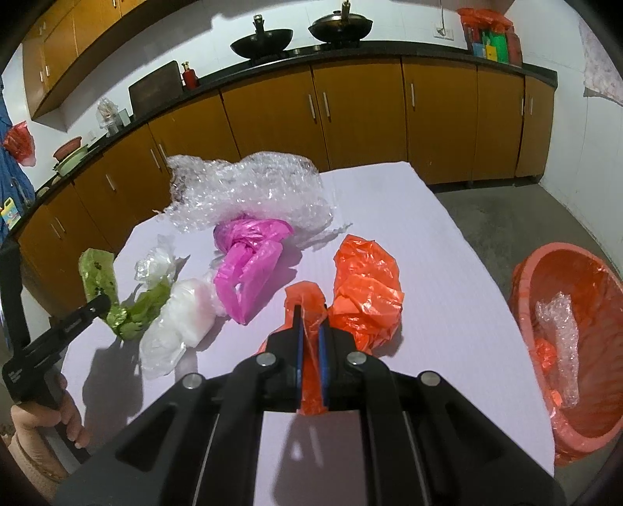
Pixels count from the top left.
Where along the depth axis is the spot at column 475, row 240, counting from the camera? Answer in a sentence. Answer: It's roughly 0.874 m from the lens.
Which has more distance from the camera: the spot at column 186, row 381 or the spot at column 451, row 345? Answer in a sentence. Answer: The spot at column 451, row 345 is further away.
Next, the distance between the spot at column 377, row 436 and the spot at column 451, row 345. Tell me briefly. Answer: Around 0.142 m, point to point.
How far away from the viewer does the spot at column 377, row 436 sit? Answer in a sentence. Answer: It's roughly 0.045 m from the lens.
